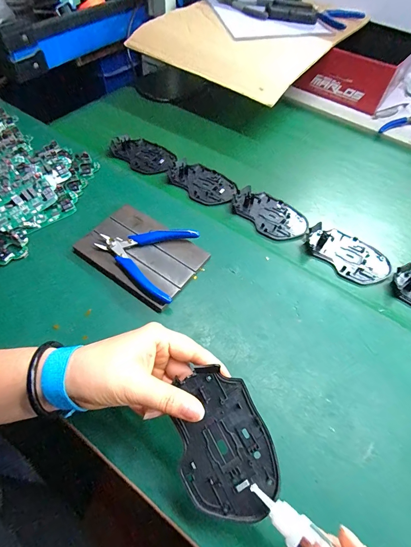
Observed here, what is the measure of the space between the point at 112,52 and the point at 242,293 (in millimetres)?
705

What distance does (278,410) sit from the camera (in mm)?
305

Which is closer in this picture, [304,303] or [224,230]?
[304,303]

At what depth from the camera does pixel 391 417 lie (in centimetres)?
30.4

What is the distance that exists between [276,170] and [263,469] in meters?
0.44

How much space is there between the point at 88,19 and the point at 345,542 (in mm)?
901

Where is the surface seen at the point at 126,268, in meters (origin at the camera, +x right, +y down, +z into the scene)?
(-0.095, -0.005, 0.364)

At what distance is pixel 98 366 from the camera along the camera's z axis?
0.23 m

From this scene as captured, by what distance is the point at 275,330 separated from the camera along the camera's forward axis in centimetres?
35.0

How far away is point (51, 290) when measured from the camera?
36.7 cm

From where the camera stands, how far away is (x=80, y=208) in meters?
0.43

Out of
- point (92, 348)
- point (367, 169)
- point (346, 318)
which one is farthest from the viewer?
point (367, 169)

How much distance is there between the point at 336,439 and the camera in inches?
11.55

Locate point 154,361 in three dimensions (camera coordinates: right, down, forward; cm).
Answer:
(-4.2, 7.2, 25.0)

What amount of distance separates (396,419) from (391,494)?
66 mm

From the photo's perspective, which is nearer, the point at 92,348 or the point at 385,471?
the point at 92,348

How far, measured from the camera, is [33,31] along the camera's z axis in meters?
0.56

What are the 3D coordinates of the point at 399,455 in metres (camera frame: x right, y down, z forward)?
(0.181, 0.170, 0.285)

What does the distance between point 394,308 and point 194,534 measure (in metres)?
0.33

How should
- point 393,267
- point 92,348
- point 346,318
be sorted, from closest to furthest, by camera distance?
point 92,348 < point 346,318 < point 393,267

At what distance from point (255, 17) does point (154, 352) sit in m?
0.72

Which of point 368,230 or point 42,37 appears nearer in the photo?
point 368,230

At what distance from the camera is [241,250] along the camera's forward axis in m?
0.41
